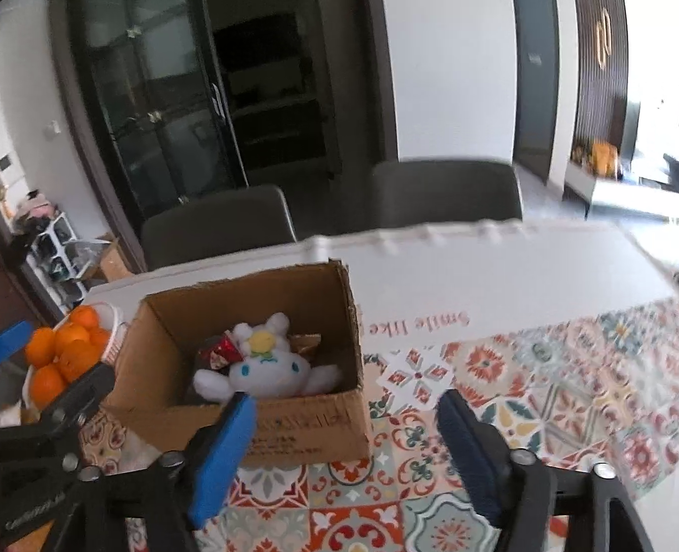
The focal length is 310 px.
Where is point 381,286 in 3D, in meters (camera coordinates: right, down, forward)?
(0.068, 0.016, 0.497)

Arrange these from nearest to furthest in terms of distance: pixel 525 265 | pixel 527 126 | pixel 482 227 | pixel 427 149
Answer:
1. pixel 525 265
2. pixel 482 227
3. pixel 427 149
4. pixel 527 126

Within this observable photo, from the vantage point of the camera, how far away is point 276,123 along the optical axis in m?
2.377

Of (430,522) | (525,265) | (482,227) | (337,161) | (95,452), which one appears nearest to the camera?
(430,522)

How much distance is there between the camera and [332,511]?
245mm

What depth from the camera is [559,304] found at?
1.353 feet

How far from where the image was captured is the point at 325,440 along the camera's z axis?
0.767 ft

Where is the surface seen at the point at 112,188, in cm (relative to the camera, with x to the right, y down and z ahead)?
(-125.9, -53.0, 134.8)

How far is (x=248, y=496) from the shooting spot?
0.263 m

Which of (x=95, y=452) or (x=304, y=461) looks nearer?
(x=304, y=461)

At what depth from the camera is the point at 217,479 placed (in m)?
0.071

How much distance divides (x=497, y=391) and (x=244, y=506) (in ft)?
1.061

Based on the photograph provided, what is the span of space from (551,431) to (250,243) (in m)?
0.627

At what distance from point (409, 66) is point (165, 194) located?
4.468 ft

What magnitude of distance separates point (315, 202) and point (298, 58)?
1.108 meters

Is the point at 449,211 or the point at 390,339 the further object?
the point at 449,211

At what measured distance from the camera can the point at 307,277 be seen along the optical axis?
1.022 feet

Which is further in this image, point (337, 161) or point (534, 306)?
point (337, 161)

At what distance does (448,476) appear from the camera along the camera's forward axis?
25.6 centimetres

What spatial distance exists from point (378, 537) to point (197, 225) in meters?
0.652

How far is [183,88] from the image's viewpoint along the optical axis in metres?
1.137

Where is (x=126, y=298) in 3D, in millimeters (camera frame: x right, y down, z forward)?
(-484, 36, 587)

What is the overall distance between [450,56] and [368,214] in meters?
0.985
